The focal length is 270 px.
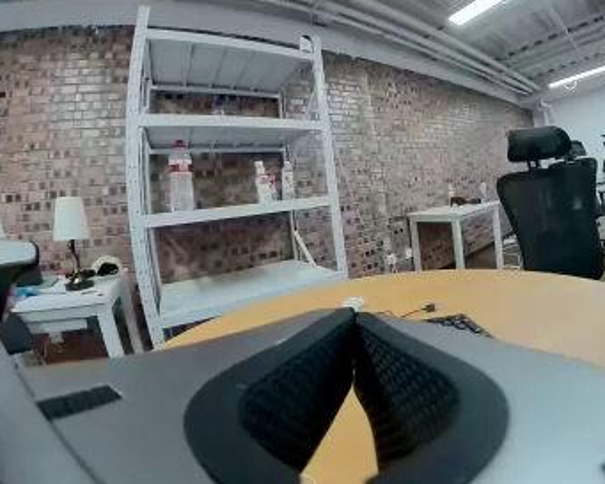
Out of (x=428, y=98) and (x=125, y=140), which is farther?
(x=428, y=98)

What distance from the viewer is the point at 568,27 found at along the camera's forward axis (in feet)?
5.284

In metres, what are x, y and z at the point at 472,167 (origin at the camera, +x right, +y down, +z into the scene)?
(2.062, -0.851, 2.744)

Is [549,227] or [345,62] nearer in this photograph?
[549,227]

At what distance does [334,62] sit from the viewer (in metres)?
1.938

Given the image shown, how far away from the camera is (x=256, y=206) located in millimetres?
1206

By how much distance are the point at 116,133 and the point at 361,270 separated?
77.60 inches

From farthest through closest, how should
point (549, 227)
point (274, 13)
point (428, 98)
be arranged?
point (428, 98), point (274, 13), point (549, 227)

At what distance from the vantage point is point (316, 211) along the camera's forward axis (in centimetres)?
199.7

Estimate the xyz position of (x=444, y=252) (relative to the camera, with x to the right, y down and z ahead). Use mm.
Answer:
(1448, 158, 2553)

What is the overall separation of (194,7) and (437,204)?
279.0cm

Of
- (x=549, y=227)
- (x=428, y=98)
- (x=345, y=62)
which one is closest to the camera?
(x=549, y=227)

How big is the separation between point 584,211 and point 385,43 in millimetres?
2385

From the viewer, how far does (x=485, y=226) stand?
2847mm

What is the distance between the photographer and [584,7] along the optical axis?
1.190 meters

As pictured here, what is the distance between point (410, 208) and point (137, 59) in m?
2.301

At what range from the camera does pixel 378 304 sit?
2.070ft

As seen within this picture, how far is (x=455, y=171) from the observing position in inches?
102.27

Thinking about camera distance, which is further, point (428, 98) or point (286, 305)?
point (428, 98)

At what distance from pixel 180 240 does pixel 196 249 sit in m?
0.111

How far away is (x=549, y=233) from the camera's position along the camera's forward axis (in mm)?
842

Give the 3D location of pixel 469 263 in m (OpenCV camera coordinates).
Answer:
(1.772, 0.300, 2.581)

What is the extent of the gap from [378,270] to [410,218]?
553mm
